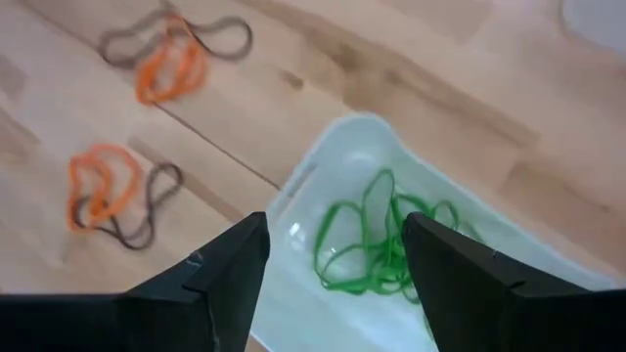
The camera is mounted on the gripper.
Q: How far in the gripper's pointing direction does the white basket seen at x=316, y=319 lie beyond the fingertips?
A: The remaining forward travel before the fingers are even with the white basket seen at x=316, y=319 is 95mm.
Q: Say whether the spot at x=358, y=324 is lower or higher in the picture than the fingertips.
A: In the picture, the spot at x=358, y=324 appears lower than the fingertips.
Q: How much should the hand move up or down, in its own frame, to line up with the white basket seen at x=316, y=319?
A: The up/down offset of the white basket seen at x=316, y=319 from the tool axis, in the gripper's frame, is 135mm down.
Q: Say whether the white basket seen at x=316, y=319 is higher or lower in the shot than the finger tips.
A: The white basket seen at x=316, y=319 is lower in the shot.
